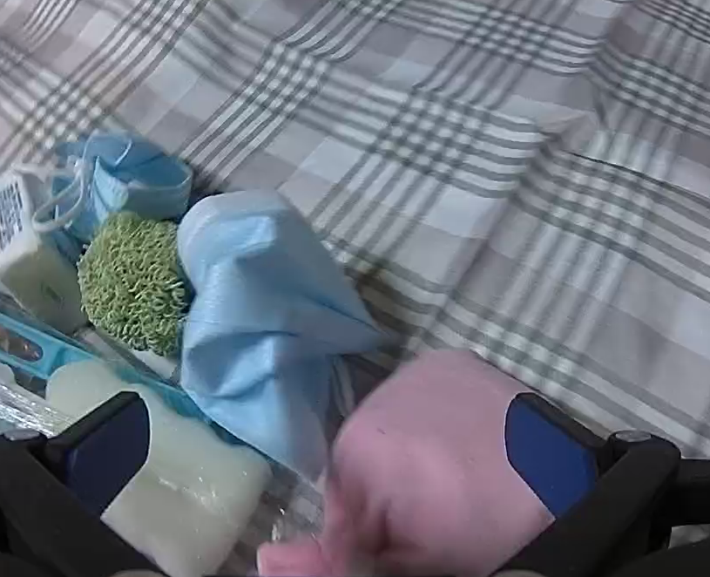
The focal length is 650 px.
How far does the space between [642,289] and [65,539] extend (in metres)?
0.228

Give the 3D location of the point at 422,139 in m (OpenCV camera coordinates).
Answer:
(0.032, -0.070, 0.301)

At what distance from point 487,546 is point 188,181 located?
0.629 feet

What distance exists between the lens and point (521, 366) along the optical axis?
0.759ft

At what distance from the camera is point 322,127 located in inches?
12.50

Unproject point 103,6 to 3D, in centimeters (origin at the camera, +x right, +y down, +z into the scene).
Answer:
(-15.9, -17.6, 36.2)

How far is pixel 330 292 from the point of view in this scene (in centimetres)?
20.5

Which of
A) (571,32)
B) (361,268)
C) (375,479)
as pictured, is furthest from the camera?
(571,32)

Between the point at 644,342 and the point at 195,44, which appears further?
the point at 195,44

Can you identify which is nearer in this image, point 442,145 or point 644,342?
point 644,342

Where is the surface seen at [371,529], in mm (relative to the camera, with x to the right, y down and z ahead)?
(5, 67, 174)

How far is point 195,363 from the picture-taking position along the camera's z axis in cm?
18.3

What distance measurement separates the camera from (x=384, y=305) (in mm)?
254

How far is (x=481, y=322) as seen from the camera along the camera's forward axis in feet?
0.798

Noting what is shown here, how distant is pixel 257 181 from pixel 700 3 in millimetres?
310

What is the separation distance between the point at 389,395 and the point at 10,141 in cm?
26.9

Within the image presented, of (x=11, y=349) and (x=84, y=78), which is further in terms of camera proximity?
(x=84, y=78)

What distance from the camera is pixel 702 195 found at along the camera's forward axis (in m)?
0.256

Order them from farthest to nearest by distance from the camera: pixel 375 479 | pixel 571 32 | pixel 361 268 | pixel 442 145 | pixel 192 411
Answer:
pixel 571 32 → pixel 442 145 → pixel 361 268 → pixel 192 411 → pixel 375 479

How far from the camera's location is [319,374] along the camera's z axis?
0.207 meters

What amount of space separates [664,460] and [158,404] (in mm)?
162

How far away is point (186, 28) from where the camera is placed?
346 millimetres

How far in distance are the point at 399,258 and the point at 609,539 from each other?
203mm
